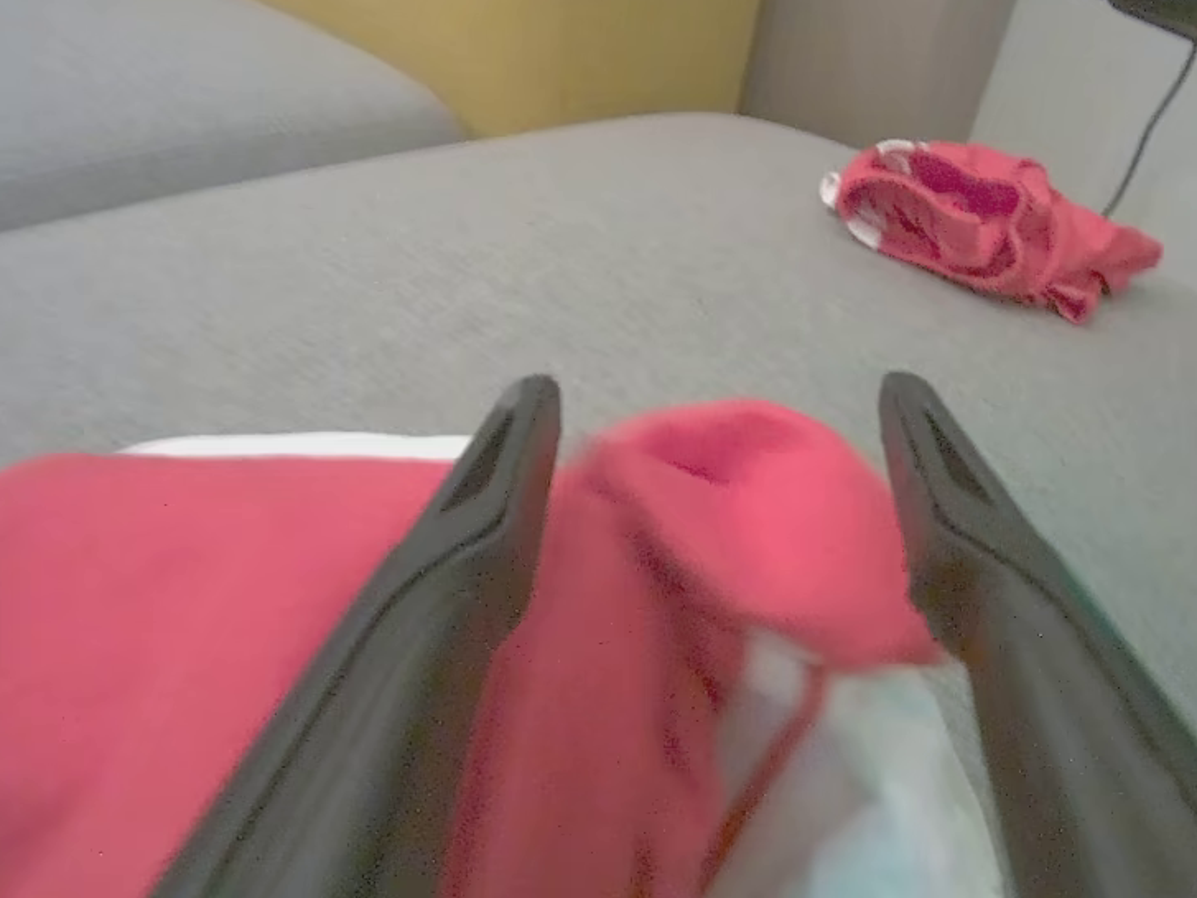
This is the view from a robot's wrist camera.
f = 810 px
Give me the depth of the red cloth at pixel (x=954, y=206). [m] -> Depth: 0.404 m.
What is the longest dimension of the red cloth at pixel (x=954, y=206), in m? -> That's around 0.170 m.
